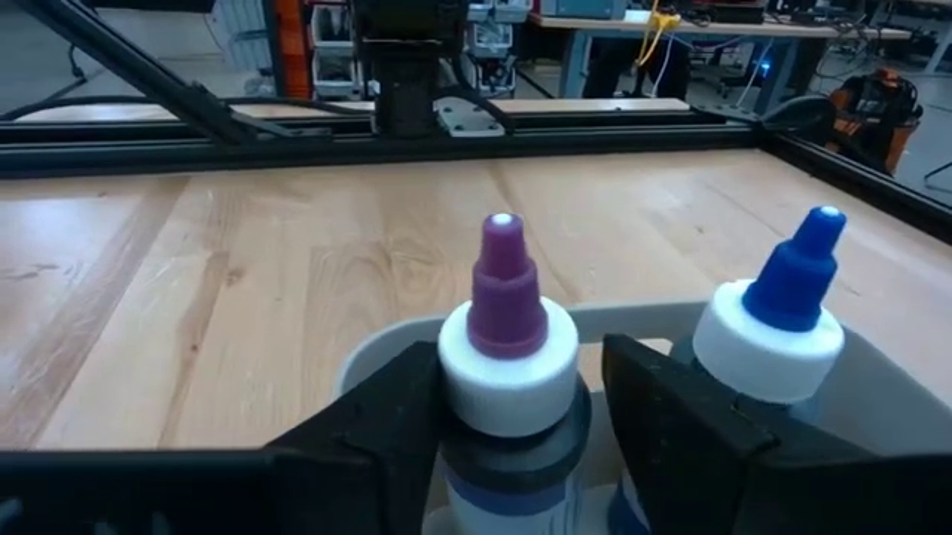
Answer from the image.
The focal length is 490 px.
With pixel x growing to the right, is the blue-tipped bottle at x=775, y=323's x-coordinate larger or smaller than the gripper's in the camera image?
Larger
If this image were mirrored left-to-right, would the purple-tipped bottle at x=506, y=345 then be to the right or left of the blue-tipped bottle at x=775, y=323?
Right
